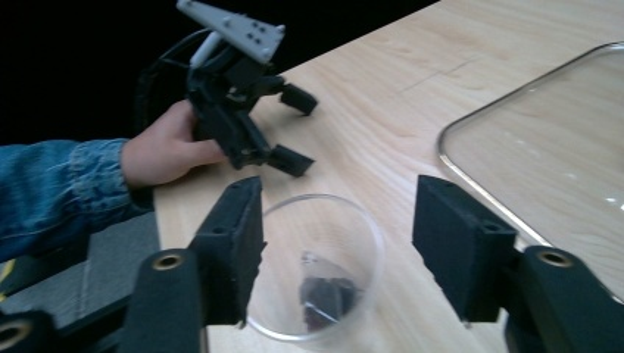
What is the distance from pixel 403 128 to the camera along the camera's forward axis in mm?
316

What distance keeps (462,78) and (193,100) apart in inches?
11.02

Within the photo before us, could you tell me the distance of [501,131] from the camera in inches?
11.23

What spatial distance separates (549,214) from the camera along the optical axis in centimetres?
22.4

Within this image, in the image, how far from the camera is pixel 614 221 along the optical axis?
0.691 ft

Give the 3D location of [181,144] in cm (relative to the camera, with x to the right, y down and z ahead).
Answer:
(-11.9, -2.9, 29.3)

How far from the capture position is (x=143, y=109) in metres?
0.327

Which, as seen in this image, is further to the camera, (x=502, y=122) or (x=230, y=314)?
(x=502, y=122)

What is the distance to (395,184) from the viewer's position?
272 mm

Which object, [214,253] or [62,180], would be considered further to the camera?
[62,180]

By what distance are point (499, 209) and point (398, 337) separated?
0.120 m

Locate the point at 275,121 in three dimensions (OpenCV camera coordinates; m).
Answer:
(-0.041, -0.064, 0.374)

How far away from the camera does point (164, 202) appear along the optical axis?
0.318 meters

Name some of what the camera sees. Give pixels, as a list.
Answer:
- cup (368, 243)

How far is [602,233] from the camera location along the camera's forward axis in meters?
0.207

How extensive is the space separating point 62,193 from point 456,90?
0.397m

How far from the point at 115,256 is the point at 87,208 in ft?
3.221

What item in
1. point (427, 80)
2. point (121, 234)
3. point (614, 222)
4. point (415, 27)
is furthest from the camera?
point (121, 234)
